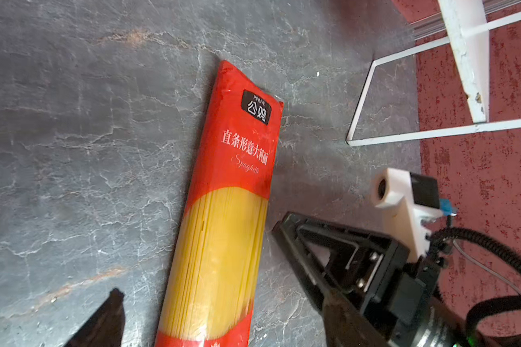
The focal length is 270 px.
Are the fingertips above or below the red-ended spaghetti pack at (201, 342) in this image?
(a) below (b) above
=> b
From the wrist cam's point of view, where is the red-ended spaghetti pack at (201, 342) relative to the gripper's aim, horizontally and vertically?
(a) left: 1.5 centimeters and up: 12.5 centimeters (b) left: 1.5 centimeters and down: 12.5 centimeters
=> b
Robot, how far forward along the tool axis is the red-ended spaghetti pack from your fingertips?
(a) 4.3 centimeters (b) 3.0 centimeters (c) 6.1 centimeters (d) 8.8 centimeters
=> c
